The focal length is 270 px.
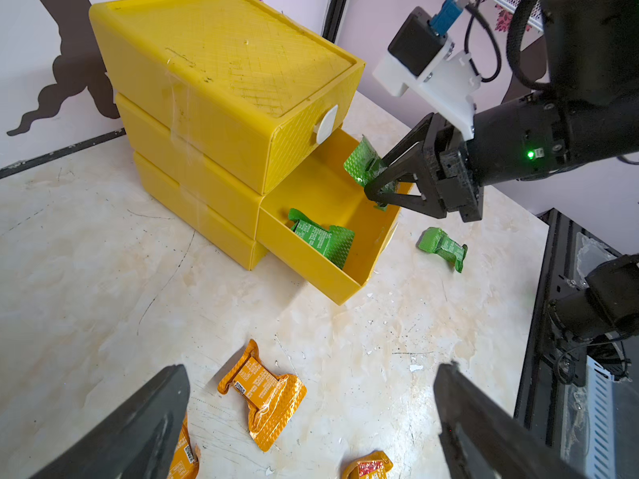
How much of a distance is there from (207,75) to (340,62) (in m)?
0.153

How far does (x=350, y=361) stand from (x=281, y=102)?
0.963 ft

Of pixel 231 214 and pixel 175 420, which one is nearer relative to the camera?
pixel 175 420

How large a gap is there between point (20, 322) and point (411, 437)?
0.445 meters

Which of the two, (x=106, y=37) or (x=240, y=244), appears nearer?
(x=106, y=37)

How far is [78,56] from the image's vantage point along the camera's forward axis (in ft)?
1.190

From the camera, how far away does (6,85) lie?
0.321 m

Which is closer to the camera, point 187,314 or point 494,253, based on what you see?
point 187,314

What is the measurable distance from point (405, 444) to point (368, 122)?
59.9 cm

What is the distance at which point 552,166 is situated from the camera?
0.657 ft

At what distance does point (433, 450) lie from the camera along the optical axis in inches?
12.86

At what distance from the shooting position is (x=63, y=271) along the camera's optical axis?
0.989 feet

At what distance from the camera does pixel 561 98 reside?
18.5 cm

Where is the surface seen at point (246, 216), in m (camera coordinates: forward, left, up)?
(0.277, 0.077, 0.024)

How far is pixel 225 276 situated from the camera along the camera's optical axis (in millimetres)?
358

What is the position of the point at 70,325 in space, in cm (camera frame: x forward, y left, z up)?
(27.8, 27.1, -8.8)

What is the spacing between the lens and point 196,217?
34.3cm

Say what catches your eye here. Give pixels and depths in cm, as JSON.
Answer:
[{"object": "yellow drawer chest", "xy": [225, 75], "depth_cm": 21.8}]
